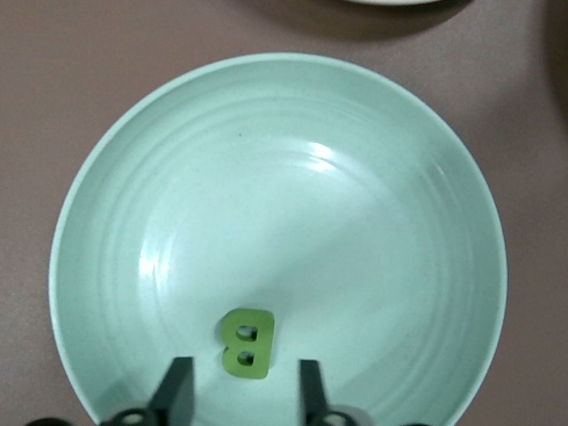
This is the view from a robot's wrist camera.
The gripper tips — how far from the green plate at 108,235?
3.7 inches.
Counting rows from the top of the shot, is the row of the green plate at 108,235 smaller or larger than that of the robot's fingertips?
Smaller.
